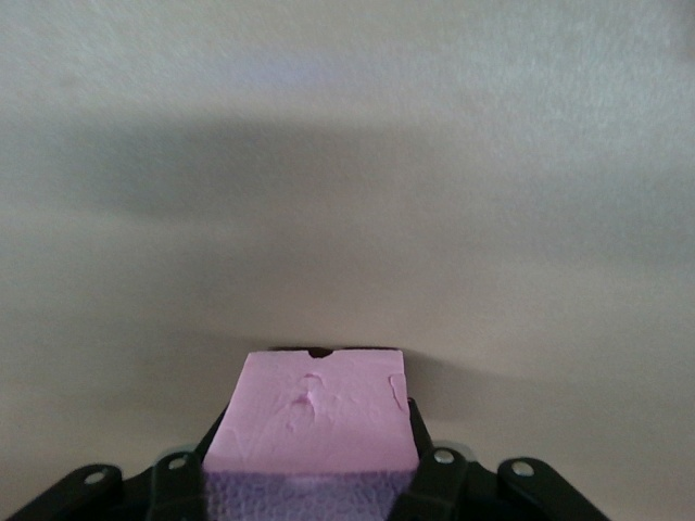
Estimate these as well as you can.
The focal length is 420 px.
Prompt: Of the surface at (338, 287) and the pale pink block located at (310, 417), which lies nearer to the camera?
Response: pale pink block located at (310, 417)

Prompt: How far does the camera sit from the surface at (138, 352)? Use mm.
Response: 179

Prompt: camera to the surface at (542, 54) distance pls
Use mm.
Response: 129

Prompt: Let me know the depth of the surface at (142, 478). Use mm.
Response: 113

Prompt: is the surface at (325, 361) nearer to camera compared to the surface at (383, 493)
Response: no

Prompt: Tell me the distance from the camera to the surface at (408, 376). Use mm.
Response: 171

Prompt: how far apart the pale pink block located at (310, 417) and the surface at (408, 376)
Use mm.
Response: 56

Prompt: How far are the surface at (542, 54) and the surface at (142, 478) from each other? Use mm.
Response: 170

